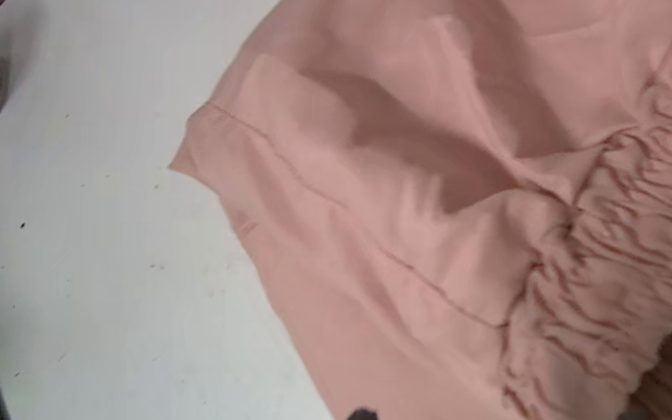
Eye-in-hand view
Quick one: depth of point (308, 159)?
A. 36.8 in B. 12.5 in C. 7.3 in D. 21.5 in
C

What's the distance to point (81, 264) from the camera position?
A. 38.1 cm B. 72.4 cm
A

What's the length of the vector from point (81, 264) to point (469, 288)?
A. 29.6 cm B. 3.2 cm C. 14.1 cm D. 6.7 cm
A

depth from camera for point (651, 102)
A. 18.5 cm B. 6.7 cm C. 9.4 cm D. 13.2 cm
D

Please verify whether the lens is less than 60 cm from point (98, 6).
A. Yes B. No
A

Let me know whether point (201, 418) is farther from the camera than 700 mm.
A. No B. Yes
A

